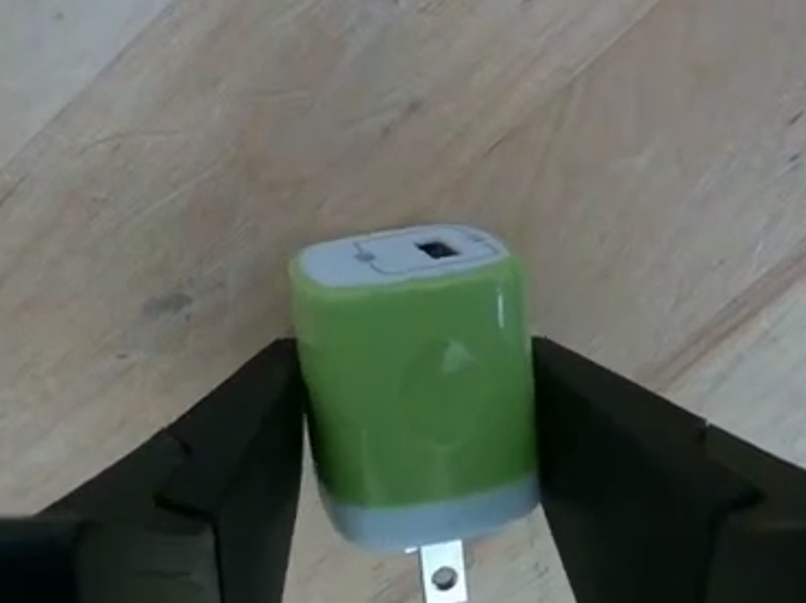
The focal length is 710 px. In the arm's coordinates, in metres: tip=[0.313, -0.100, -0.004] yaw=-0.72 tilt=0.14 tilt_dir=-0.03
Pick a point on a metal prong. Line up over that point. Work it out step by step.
Metal prong: pixel (438, 556)
Where the gripper would land: (406, 361)
Gap right in the picture ~ 0.001 m
Gap up in the picture ~ -0.019 m
Picture right, in the arm's axes = (cos(yaw), sin(yaw)) = (cos(-0.72), sin(-0.72)) = (0.752, -0.659)
Picture up, in the arm's axes = (-sin(yaw), cos(yaw)) = (0.659, 0.752)
Move = gap right * picture right + gap up * picture up = 0.001 * (0.752, -0.659) + (-0.019) * (0.659, 0.752) = (-0.012, -0.015) m
Target = tip + move = (0.313, -0.100) + (-0.012, -0.015) = (0.301, -0.115) m
Distance to move = sqrt((-0.012)**2 + (-0.015)**2) = 0.019 m
Lined up already (within 0.02 m)? 0.019 < 0.02, so yes
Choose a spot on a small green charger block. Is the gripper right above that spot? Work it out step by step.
Small green charger block: pixel (410, 321)
Where the gripper would land: (406, 361)
Gap right in the picture ~ -0.005 m
Gap up in the picture ~ 0.016 m
Picture right, in the arm's axes = (cos(yaw), sin(yaw)) = (cos(-0.72), sin(-0.72)) = (0.752, -0.659)
Picture up, in the arm's axes = (-sin(yaw), cos(yaw)) = (0.659, 0.752)
Move = gap right * picture right + gap up * picture up = -0.005 * (0.752, -0.659) + 0.016 * (0.659, 0.752) = (0.007, 0.015) m
Target = tip + move = (0.313, -0.100) + (0.007, 0.015) = (0.320, -0.085) m
Distance to move = sqrt(0.007**2 + 0.015**2) = 0.017 m
Lined up (within 0.02 m)? 0.017 < 0.02, so yes
